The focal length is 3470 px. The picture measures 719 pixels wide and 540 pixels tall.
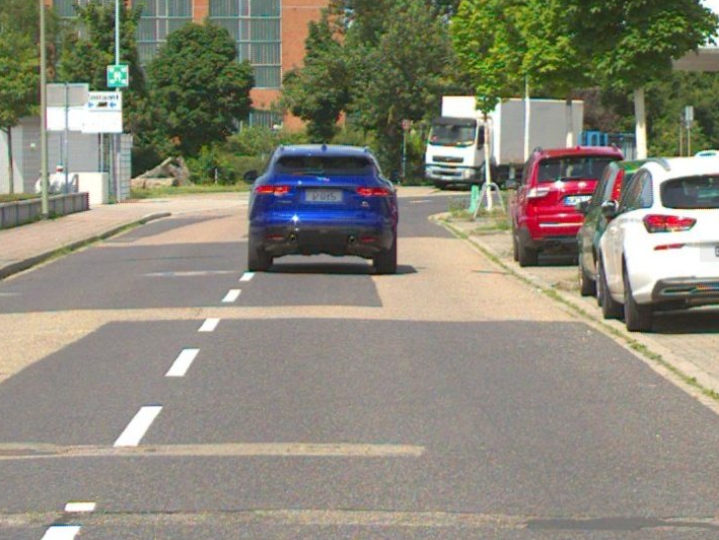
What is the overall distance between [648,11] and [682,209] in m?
10.6

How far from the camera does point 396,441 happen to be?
713 inches

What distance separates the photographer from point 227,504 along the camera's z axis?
1466cm

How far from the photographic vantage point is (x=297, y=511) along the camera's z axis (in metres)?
14.5

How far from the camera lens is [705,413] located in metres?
20.4

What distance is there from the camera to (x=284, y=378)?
23.0 metres

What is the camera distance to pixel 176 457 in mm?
16966

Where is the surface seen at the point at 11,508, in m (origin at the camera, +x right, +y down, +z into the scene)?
(-1.46, 0.99, 14.60)

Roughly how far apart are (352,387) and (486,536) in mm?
8389

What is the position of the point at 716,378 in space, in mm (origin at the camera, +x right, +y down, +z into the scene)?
(2444, 732, 23836)

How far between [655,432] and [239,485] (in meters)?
3.88

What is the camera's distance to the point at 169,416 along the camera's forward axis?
19.8 m

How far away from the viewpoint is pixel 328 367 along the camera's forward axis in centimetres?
2416

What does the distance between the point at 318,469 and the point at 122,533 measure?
304cm

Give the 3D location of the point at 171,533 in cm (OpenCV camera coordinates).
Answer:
(-73, 102, 1359)

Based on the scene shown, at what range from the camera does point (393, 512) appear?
1458 centimetres
